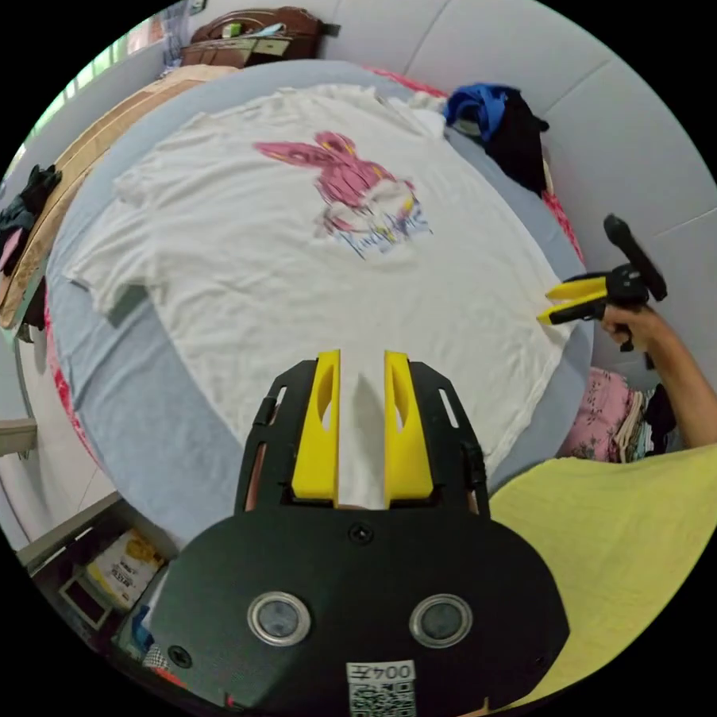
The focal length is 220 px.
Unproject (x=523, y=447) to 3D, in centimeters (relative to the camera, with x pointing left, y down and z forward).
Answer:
(-31.5, 17.0, 33.5)

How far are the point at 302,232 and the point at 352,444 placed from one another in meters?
0.303

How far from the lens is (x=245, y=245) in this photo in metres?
0.270

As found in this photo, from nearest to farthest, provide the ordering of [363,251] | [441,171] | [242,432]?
[242,432] < [363,251] < [441,171]

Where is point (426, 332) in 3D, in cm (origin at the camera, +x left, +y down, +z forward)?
(-9.9, -3.8, 31.4)

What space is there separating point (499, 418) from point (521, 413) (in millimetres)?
64

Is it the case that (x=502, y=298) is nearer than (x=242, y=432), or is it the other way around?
(x=242, y=432)

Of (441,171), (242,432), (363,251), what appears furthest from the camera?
(441,171)

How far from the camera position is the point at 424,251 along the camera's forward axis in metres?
0.339

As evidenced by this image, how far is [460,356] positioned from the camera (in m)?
0.321

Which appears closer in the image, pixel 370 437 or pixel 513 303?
pixel 370 437

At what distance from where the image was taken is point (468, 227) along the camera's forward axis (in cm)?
38.1

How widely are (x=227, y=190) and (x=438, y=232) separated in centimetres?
37.8

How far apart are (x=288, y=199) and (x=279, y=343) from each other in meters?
0.237

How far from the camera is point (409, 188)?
1.182 ft

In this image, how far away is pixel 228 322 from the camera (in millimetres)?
252

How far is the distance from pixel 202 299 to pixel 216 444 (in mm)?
185

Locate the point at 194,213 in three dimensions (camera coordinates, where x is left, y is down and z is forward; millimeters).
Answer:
(262, -231, 254)

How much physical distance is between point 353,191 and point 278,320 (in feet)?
0.873

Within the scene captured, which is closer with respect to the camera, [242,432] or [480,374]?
[242,432]

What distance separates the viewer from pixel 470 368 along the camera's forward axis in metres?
0.323

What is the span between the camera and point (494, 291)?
0.366 meters

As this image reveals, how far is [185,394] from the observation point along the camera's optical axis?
8.93 inches
